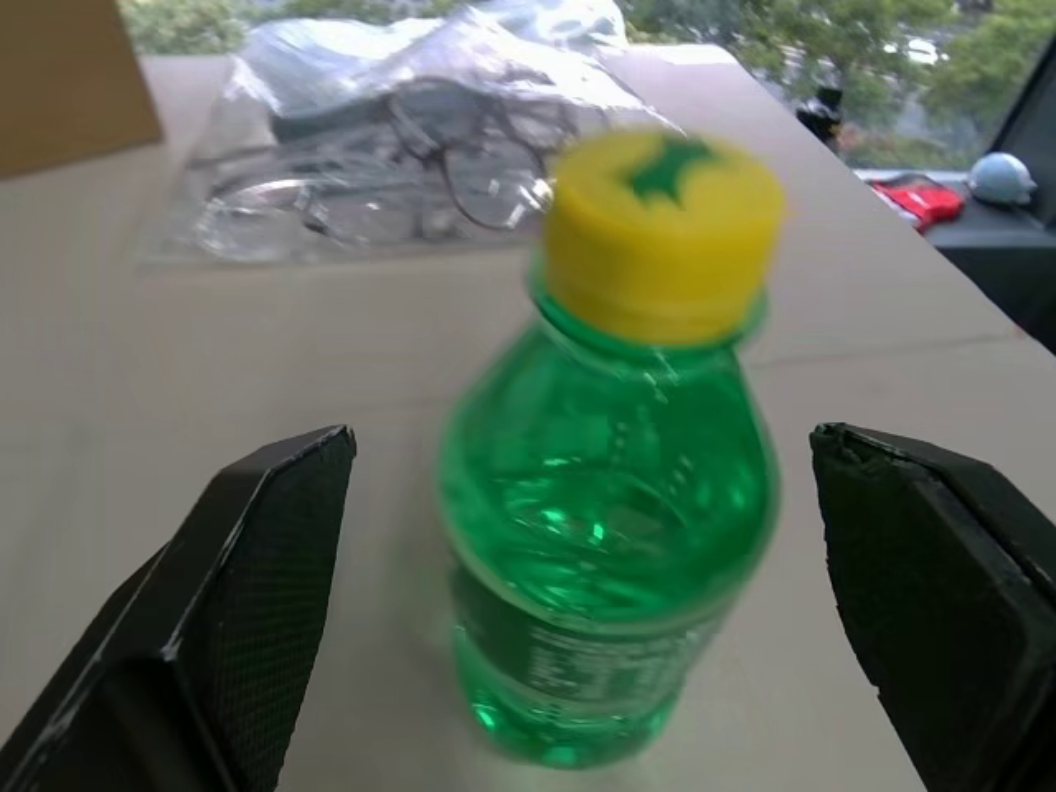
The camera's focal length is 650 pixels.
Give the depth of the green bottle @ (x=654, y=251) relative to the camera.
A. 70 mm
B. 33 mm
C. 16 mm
A. 70 mm
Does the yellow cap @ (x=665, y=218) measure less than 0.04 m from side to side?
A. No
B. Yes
B. Yes
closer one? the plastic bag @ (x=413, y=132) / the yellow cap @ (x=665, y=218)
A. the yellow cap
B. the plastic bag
A. the yellow cap
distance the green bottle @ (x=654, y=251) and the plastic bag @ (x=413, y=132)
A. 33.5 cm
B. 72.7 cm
A. 33.5 cm
